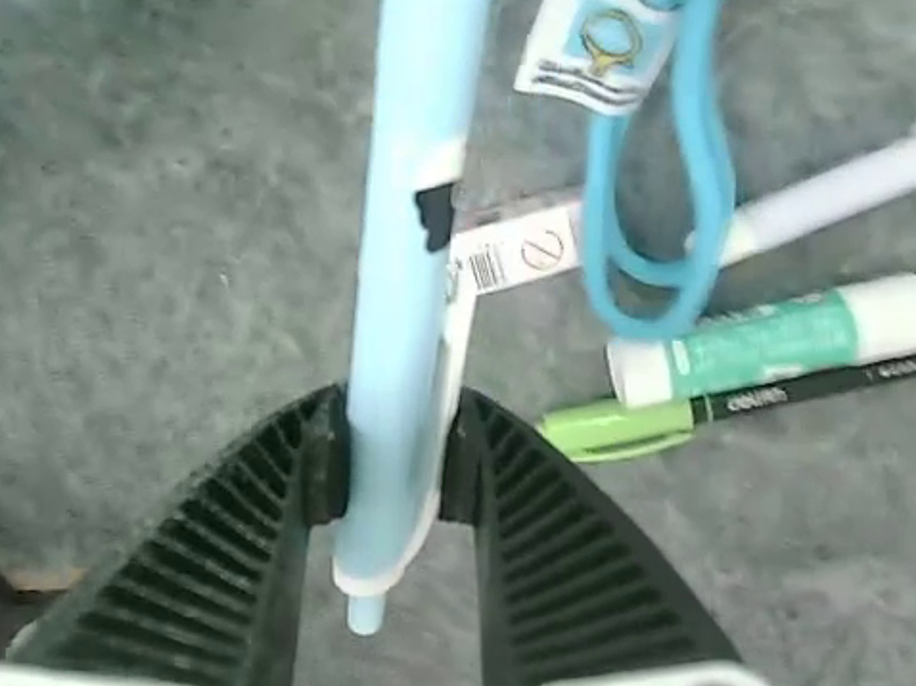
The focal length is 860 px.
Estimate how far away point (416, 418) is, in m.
0.121
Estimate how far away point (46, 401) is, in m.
0.231
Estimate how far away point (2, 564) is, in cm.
24.7
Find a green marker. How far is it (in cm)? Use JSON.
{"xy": [602, 432], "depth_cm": 22.9}
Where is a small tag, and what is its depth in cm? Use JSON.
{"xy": [598, 48], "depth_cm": 20.3}
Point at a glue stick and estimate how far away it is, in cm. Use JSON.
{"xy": [880, 319], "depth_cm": 21.8}
